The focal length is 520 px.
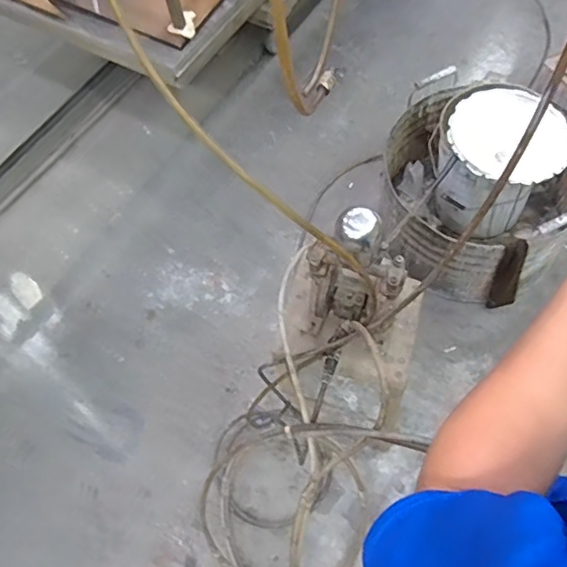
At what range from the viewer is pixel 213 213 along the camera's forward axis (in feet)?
5.720

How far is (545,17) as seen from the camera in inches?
81.26

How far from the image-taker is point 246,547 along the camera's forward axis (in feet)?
4.338

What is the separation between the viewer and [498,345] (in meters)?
1.496

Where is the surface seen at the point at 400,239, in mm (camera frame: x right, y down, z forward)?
(332, -124, 1479)

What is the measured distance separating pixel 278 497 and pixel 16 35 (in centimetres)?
208.4

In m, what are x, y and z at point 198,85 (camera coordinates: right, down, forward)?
(-0.270, -0.634, 1.684)

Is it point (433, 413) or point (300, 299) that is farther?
point (433, 413)

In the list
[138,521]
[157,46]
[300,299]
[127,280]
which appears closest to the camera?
[300,299]

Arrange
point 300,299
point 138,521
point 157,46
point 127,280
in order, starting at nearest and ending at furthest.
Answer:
point 300,299 → point 138,521 → point 157,46 → point 127,280

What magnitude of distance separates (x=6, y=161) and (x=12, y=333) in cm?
72.9

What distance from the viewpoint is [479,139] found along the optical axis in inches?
51.70

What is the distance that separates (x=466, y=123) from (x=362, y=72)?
2.764ft

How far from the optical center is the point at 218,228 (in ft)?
5.702

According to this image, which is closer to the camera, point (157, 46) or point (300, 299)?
point (300, 299)

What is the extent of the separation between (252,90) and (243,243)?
22.16 inches

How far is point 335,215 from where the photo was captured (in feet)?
5.809

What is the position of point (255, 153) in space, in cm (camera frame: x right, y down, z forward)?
(-9.8, -45.3, 183.8)

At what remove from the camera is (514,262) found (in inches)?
52.42

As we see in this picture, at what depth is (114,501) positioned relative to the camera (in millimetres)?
1411

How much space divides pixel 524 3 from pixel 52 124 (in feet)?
6.380

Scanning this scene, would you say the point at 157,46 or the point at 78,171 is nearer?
the point at 157,46

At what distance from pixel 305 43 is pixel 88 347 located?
1.372 m
